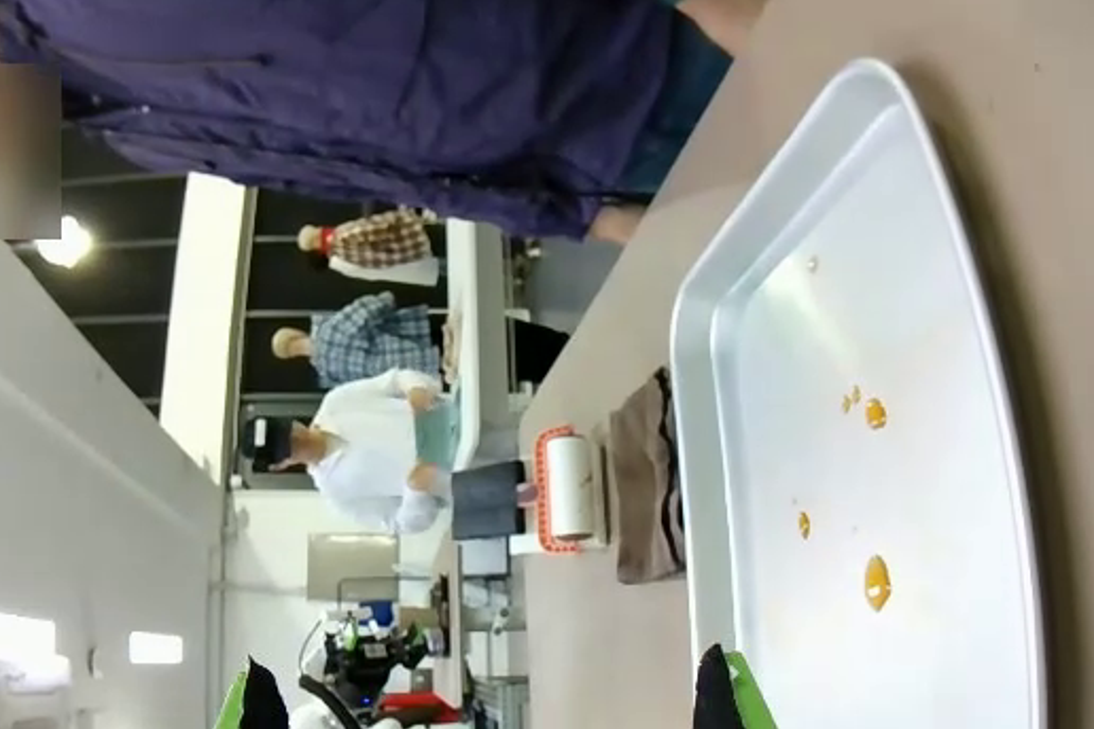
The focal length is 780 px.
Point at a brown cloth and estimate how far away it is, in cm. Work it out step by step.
Position in the image: (643, 458)
Endpoints: (639, 388), (652, 578)
Size in the image = √((652 − 639)² + (578 − 388)²) = 190 px
Actual size ≈ 16.2 cm
Depth = focal length × actual size / size in the image = 780 × 16.2 / 190 = 66.5 cm
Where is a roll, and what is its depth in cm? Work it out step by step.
Position in the image: (569, 501)
Endpoints: (570, 435), (570, 541)
Size in the image = 541 − 435 = 106 px
Actual size ≈ 10.9 cm
Depth = focal length × actual size / size in the image = 780 × 10.9 / 106 = 80.2 cm
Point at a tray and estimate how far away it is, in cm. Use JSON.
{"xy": [832, 299], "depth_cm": 36.6}
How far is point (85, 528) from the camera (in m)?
3.479
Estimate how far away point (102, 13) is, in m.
0.535
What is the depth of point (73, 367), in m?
3.382
